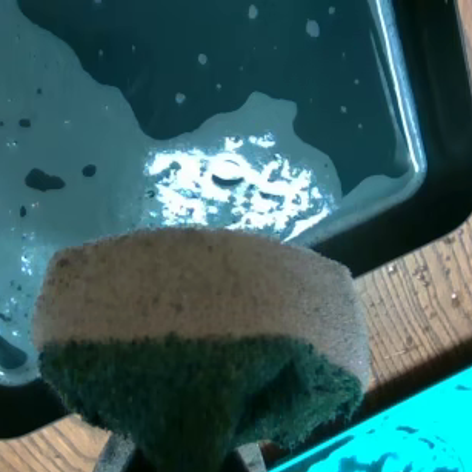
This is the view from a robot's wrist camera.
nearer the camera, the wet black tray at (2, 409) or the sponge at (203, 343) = the sponge
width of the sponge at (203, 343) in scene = 5.0 cm
